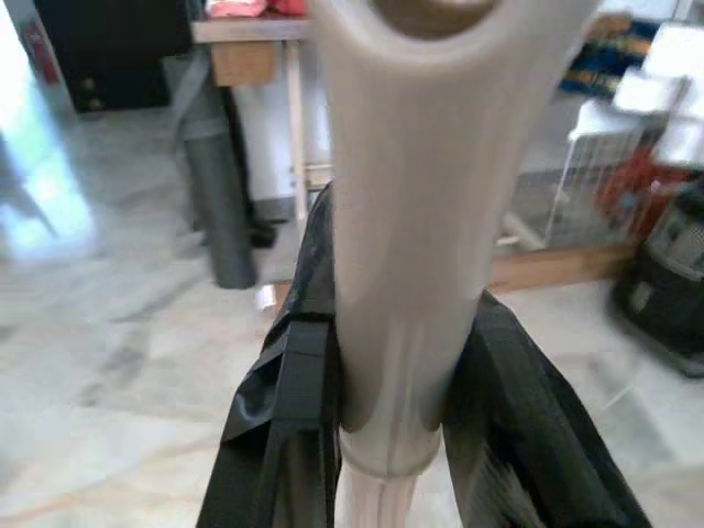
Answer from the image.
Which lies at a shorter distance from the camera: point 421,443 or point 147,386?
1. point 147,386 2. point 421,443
2
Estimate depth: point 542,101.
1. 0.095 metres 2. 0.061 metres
2
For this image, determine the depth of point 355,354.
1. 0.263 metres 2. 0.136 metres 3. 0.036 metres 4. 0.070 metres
4
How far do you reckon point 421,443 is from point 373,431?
0.011 metres
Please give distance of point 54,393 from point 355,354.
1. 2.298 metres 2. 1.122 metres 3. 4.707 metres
2
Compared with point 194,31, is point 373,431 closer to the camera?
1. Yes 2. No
1
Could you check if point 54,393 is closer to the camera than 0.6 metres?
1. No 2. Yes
1
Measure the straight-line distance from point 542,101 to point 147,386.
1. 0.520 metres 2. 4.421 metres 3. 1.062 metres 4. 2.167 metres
3
